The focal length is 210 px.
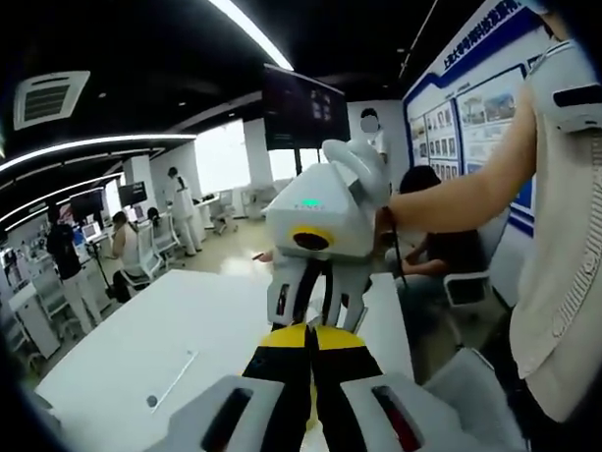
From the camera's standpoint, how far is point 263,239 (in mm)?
3777

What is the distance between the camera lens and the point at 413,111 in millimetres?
3099

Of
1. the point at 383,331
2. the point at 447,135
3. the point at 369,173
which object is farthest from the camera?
the point at 447,135

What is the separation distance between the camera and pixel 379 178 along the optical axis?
0.124m

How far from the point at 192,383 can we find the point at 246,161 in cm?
521.1

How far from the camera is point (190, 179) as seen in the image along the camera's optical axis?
5.384 meters

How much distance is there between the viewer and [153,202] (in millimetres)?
5505

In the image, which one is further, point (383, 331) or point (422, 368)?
point (422, 368)

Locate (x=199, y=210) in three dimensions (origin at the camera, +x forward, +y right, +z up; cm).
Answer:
(440.7, -234.1, 35.3)

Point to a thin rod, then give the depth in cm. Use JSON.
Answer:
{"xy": [176, 378], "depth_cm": 36.8}

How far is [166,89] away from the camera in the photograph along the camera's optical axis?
7.496ft

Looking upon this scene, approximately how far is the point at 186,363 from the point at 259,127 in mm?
5256

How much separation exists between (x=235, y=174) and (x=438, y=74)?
4.932 m

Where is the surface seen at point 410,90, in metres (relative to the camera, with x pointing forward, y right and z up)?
(2.925, 2.049, 2.582)

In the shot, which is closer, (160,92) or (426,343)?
(426,343)

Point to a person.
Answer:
(571, 257)

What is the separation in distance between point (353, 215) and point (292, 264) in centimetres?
7.5

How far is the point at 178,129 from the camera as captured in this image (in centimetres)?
411.6

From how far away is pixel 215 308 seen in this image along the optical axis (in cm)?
69.4
